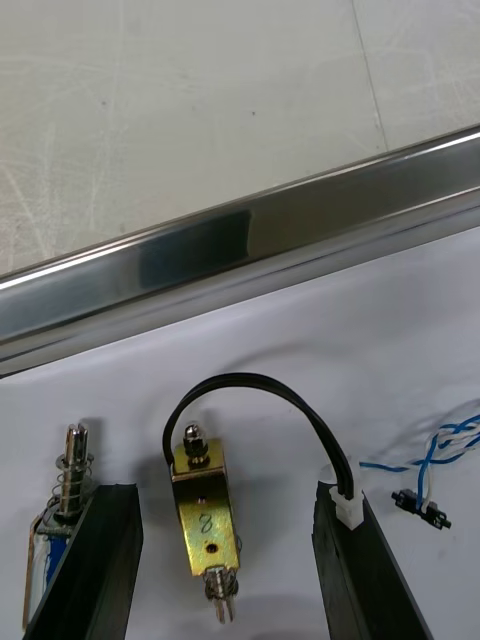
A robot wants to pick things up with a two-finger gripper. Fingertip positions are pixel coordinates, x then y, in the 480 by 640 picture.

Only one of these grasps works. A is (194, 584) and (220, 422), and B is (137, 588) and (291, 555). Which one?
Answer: B

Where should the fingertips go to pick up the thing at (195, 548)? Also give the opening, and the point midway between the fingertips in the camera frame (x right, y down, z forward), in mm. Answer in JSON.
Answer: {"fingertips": [[148, 544], [274, 507]], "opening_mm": 37, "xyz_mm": [-5, 62, 112]}

